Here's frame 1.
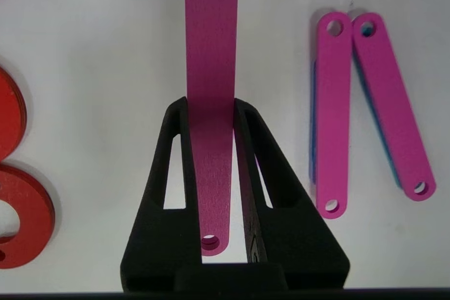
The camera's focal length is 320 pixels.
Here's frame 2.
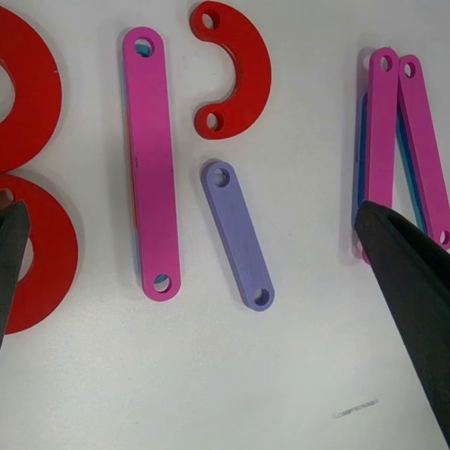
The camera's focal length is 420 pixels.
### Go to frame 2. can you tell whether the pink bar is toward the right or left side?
left

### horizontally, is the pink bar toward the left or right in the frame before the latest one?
right

